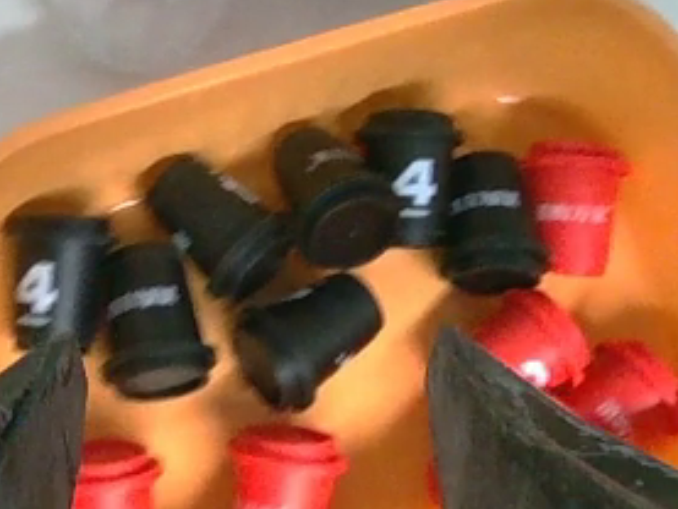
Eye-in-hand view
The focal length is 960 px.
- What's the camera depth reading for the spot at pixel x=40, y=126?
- 248 millimetres
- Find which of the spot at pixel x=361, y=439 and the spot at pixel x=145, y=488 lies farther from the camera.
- The spot at pixel x=361, y=439
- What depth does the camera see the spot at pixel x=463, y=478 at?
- 123 millimetres
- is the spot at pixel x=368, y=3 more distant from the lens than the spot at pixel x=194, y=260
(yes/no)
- Yes
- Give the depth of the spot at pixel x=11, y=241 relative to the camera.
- 278 millimetres
